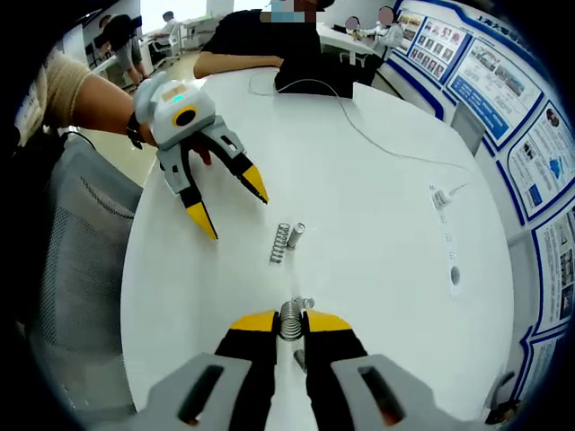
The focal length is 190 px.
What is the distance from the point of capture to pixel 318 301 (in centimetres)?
22.4

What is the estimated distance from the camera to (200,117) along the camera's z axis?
6.64 inches

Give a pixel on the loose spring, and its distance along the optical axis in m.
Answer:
(279,241), 0.247 m

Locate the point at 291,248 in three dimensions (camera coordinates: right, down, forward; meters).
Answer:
(0.000, 0.034, 0.245)

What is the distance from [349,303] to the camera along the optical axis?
0.750 feet

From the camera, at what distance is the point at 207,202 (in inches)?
10.02

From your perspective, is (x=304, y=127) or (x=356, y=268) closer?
(x=356, y=268)

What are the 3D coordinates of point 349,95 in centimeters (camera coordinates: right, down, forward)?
(17.1, -37.3, 45.2)

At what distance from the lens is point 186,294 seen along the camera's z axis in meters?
0.199

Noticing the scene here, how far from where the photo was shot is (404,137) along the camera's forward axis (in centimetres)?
42.4

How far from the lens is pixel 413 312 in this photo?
233 millimetres

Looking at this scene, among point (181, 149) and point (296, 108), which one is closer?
point (181, 149)

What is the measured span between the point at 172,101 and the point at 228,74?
1.588 ft

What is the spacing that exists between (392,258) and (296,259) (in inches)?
6.10

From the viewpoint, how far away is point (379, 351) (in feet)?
0.665

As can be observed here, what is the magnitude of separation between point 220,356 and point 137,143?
311mm

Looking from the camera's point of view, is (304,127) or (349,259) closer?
(349,259)

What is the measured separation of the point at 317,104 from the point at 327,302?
1.435ft
